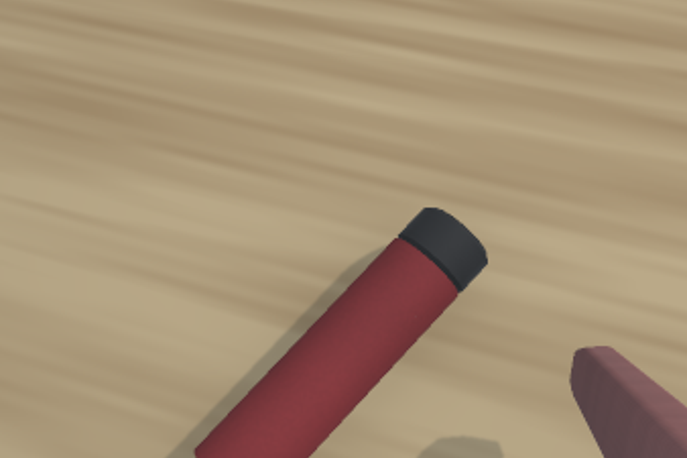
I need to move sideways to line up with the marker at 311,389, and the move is 0.6 cm right.
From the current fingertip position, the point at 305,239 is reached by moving 0.6 cm right, 1.0 cm up and 3.1 cm forward.
